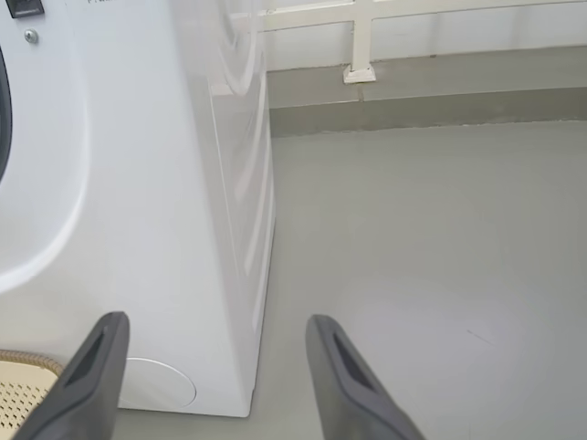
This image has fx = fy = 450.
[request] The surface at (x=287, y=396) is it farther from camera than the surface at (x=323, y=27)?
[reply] no
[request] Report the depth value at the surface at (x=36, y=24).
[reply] 25.7 cm from the camera.
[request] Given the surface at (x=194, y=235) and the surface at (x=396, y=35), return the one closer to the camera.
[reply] Pretty sure it's the surface at (x=194, y=235).
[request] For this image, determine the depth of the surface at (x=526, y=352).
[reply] Maybe 58.6 cm.
